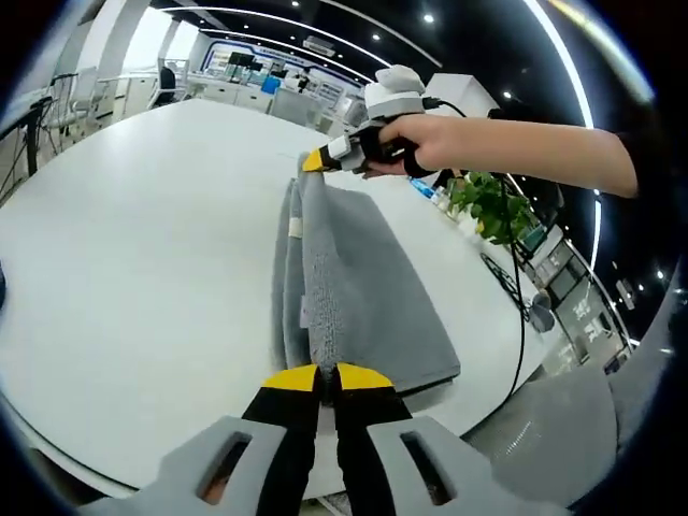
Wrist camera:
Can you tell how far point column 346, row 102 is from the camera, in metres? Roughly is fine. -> About 3.17 m from the camera.
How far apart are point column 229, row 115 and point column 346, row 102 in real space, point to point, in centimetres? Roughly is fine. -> Estimated: 341 cm.
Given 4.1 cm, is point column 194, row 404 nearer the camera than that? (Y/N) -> N
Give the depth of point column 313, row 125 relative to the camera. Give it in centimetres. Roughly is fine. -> 228 cm.
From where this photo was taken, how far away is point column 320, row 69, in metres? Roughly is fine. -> 4.68 m, roughly.
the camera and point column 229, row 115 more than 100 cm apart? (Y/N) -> N
